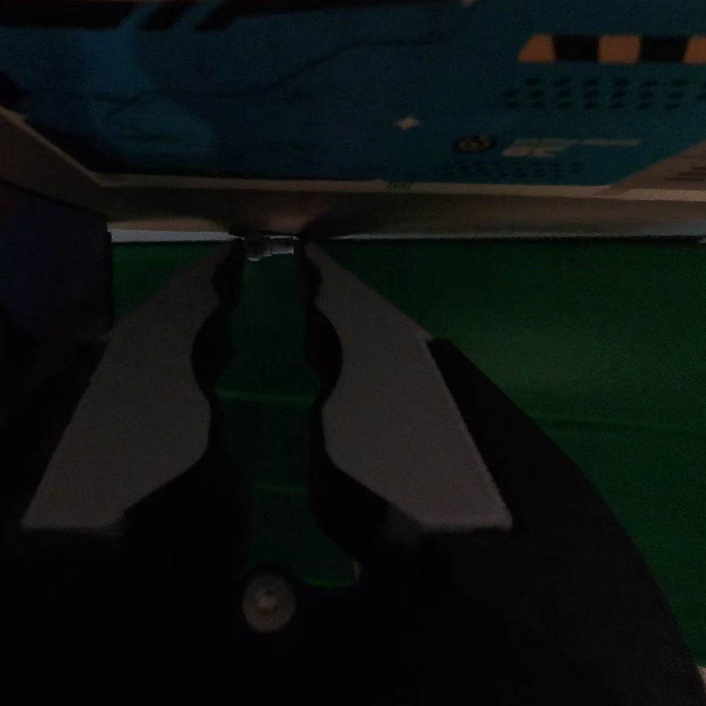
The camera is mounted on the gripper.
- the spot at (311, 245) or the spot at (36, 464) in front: the spot at (36, 464)
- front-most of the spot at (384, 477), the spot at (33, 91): the spot at (33, 91)
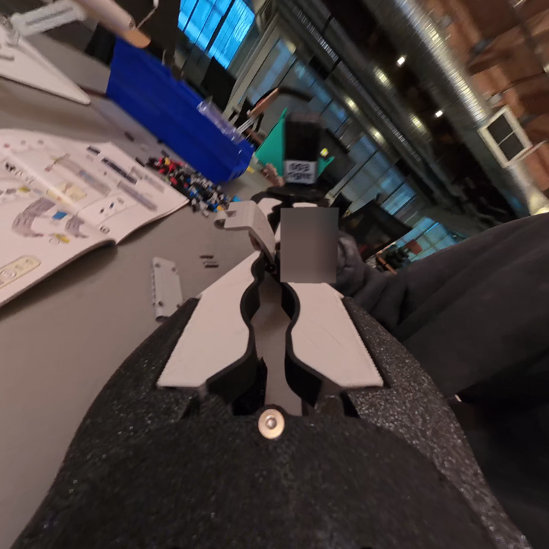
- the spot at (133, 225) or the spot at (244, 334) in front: the spot at (244, 334)
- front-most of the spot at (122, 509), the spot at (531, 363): the spot at (122, 509)
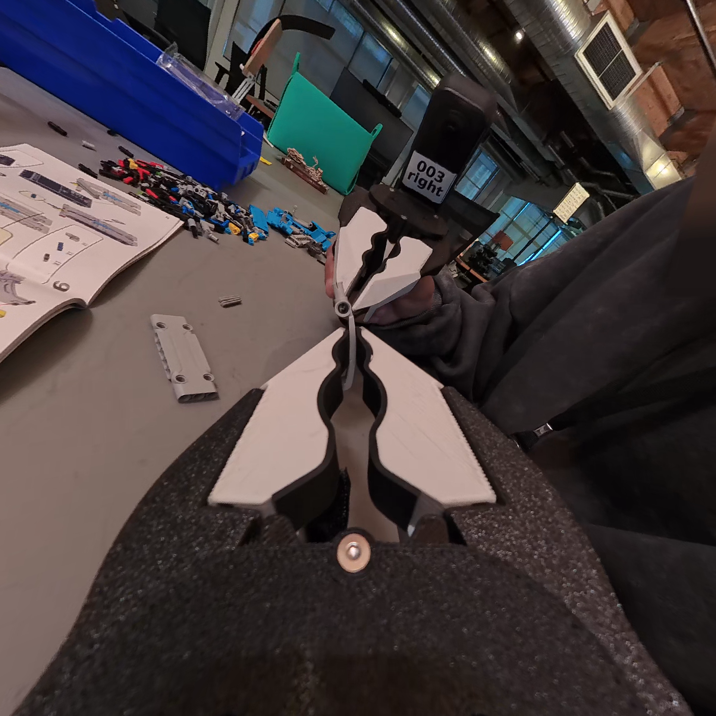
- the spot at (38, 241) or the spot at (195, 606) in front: the spot at (195, 606)
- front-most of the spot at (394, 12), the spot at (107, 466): the spot at (107, 466)
